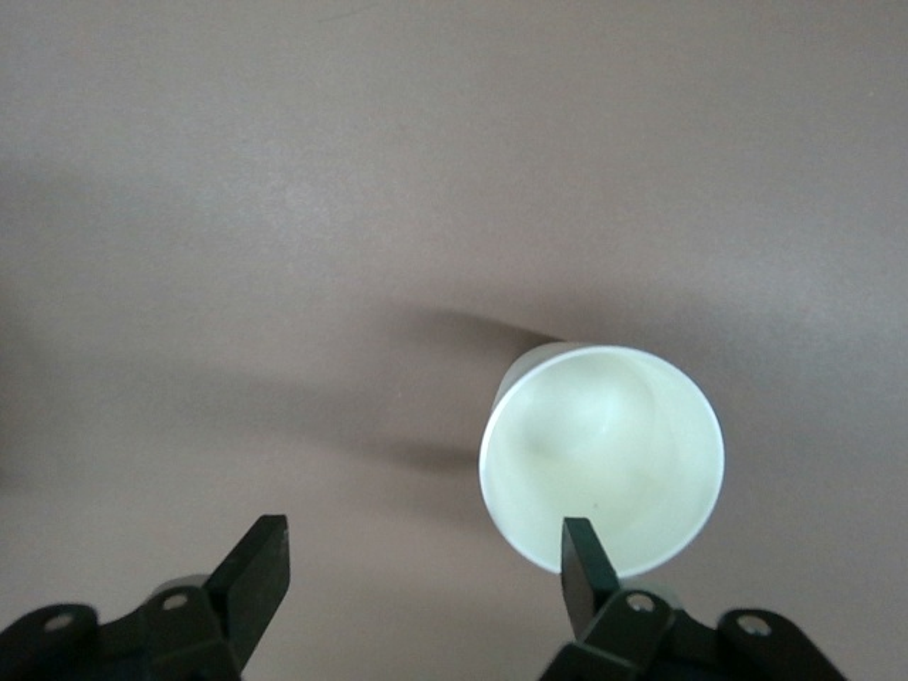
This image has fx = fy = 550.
Prompt: How far is it from the fingertips to the cup?
Response: About 11.9 cm.

